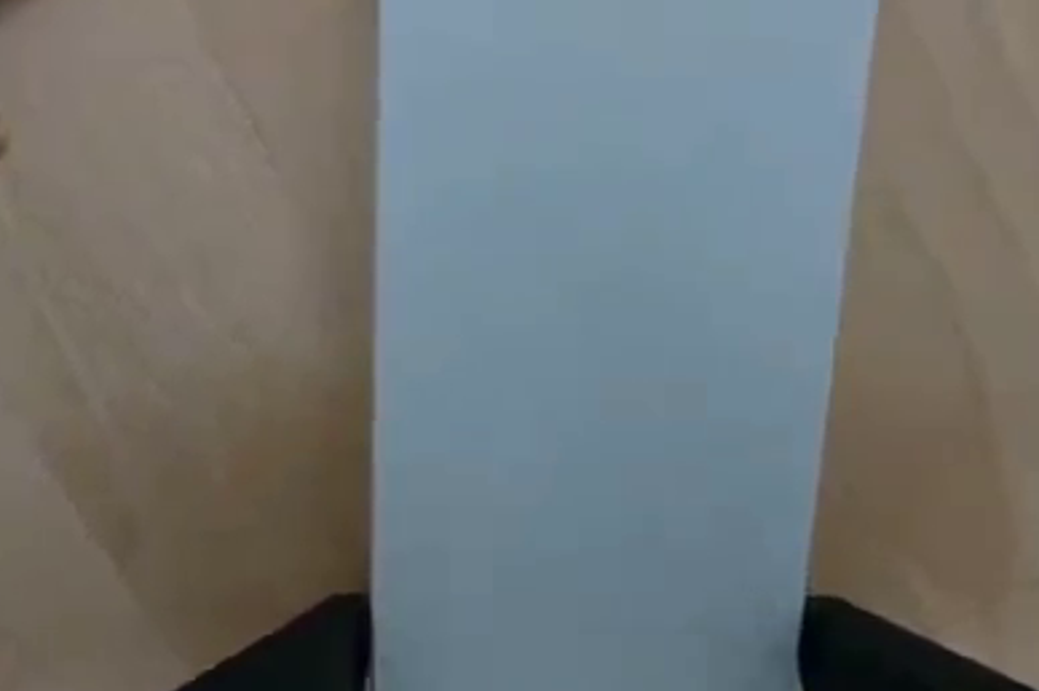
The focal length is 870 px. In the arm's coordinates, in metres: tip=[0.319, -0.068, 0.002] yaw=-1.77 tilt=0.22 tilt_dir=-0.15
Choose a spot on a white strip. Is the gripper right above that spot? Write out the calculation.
White strip: pixel (619, 127)
Where the gripper would land: (592, 624)
Gap right in the picture: about 0.001 m
Gap up in the picture: about 0.057 m
Picture right, in the arm's axes = (cos(yaw), sin(yaw)) = (cos(-1.77), sin(-1.77)) = (-0.198, -0.980)
Picture up, in the arm's axes = (-sin(yaw), cos(yaw)) = (0.980, -0.198)
Move = gap right * picture right + gap up * picture up = 0.001 * (-0.198, -0.980) + 0.057 * (0.980, -0.198) = (0.056, -0.012) m
New position = tip + move = (0.319, -0.068) + (0.056, -0.012) = (0.375, -0.080) m
Distance to move = sqrt(0.056^2 + (-0.012)^2) = 0.057 m
Lined up (within 0.02 m)? 0.057 >= 0.02, so no
